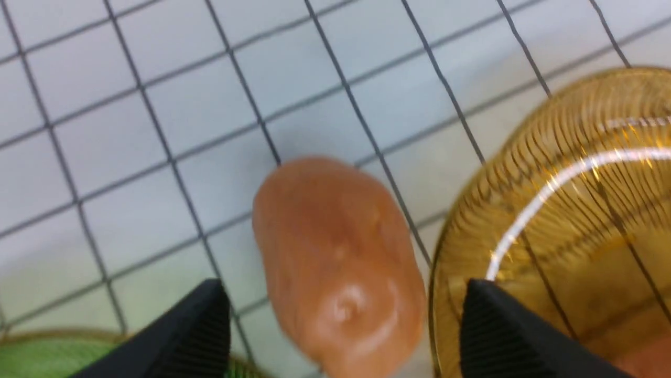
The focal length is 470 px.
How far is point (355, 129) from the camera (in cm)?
24.1
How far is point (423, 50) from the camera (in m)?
0.250
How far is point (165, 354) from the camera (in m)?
0.080
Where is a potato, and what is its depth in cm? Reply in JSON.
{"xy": [335, 262], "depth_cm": 17.2}
